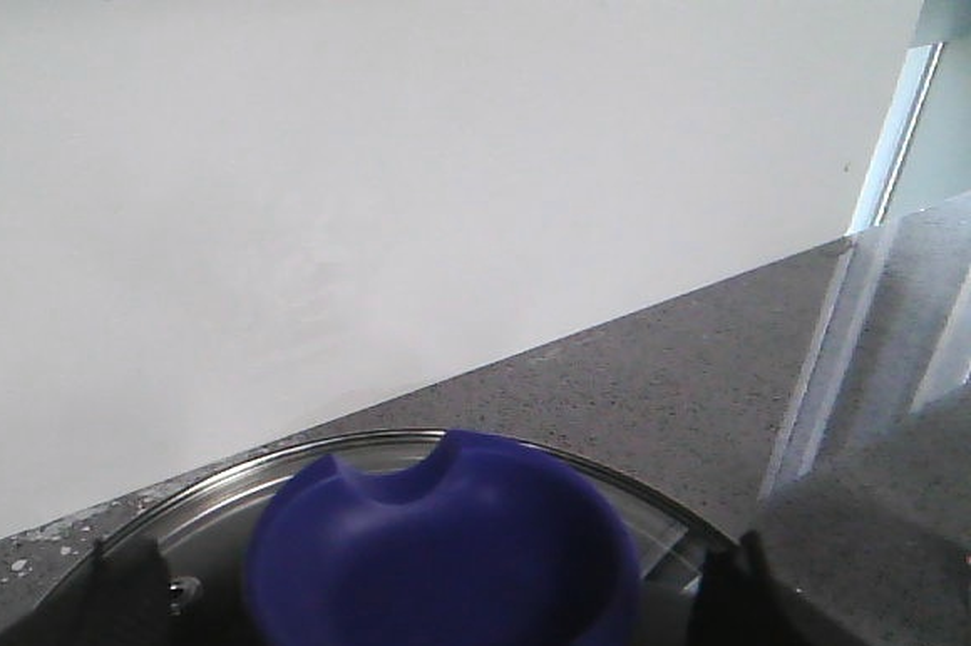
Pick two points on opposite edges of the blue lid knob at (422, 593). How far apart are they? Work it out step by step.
Real span: about 5.9 cm
Edge pixels: (259, 625), (637, 553)
Span in pixels = sqrt((637 - 259)^2 + (625 - 553)^2) = 385 px
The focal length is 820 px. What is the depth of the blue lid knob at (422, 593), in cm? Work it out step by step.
Depth = focal length * real span / span in pixels = 820 * 5.9 / 385 = 12.6 cm
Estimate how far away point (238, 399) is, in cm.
44.0
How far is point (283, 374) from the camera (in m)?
0.448
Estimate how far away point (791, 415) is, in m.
0.490
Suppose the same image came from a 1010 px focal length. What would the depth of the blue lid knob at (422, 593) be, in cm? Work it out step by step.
Depth = focal length * real span / span in pixels = 1010 * 5.9 / 385 = 15.5 cm
